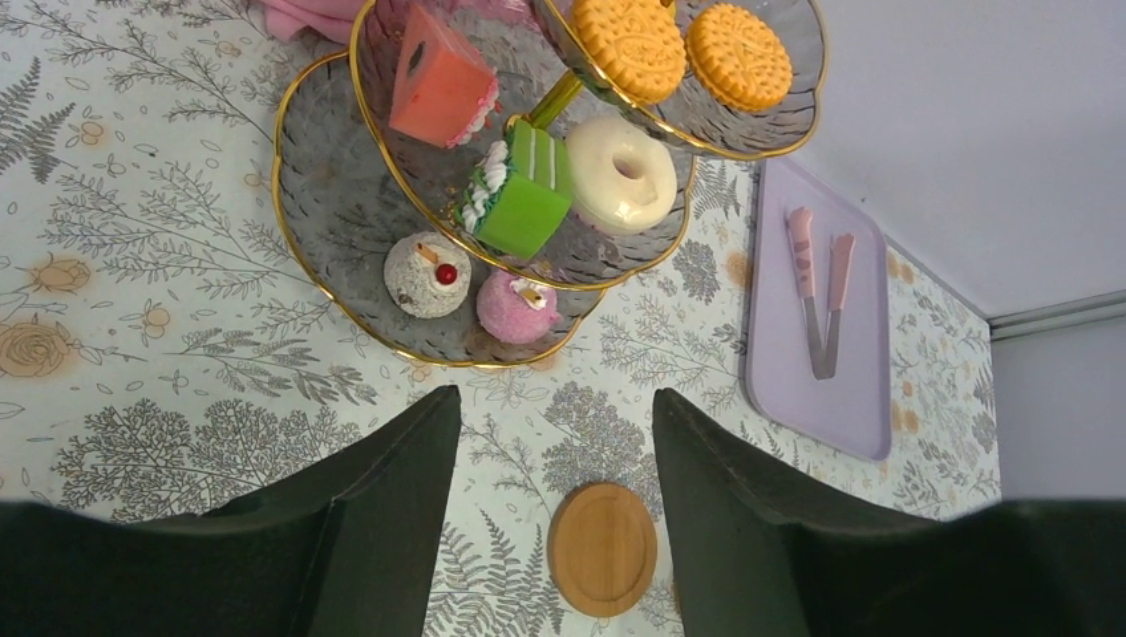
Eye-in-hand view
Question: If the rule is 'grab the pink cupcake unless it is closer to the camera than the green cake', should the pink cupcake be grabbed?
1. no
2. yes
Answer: 2. yes

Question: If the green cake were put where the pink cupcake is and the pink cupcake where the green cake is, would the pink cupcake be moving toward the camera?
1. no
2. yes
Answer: 2. yes

